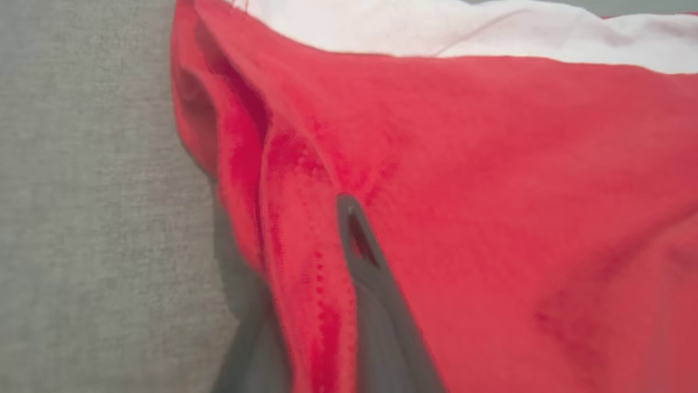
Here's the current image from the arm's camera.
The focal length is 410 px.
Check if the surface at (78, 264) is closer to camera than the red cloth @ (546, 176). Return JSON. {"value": true}
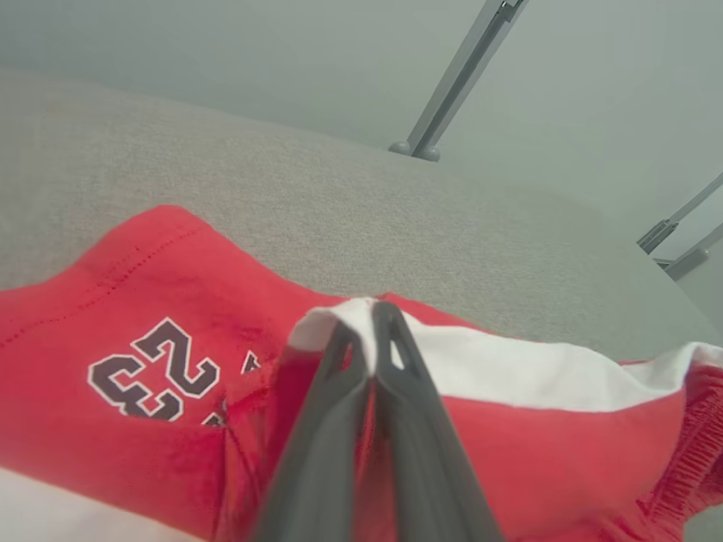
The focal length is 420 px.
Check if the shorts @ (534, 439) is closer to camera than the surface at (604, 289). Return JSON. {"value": true}
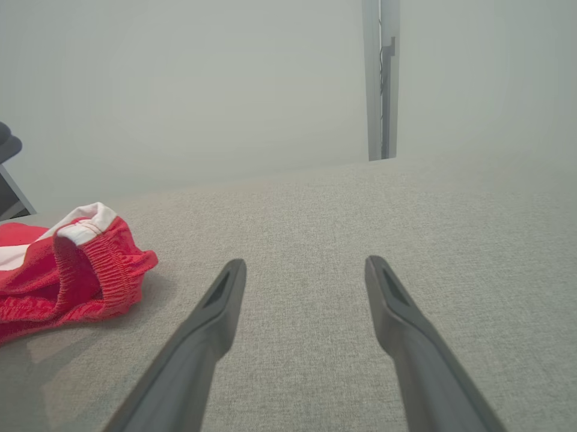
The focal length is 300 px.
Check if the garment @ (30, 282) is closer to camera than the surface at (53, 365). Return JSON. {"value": false}
